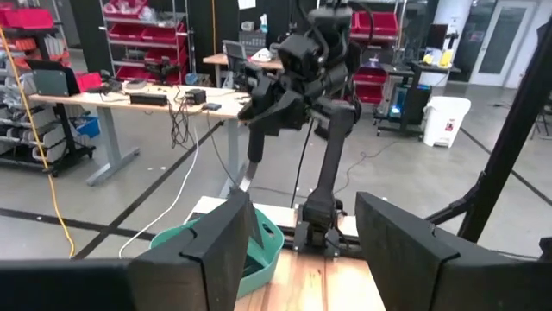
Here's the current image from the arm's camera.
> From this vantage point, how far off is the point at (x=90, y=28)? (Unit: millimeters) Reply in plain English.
The camera sees the point at (x=90, y=28) at a depth of 4942 millimeters.
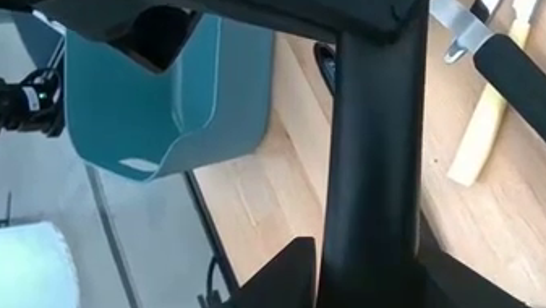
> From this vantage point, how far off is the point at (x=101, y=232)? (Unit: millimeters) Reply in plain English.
The camera sees the point at (x=101, y=232) at a depth of 2654 millimeters.
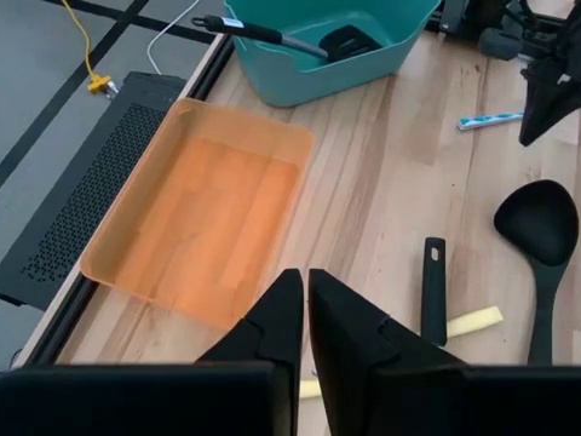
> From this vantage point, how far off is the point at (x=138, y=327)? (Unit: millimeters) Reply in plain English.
The camera sees the point at (x=138, y=327) at a depth of 430 millimeters.
